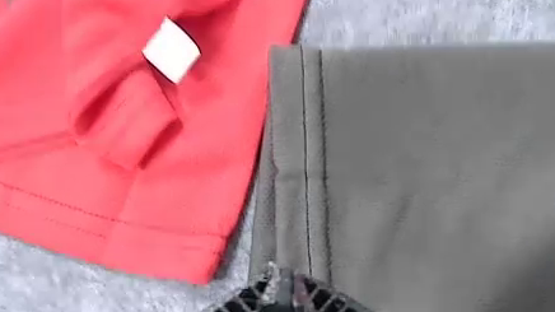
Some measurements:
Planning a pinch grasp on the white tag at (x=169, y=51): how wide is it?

17 millimeters.

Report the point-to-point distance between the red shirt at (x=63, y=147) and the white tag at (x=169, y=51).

57 millimeters.

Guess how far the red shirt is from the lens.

221 millimeters.

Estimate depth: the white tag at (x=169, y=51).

207 millimeters.

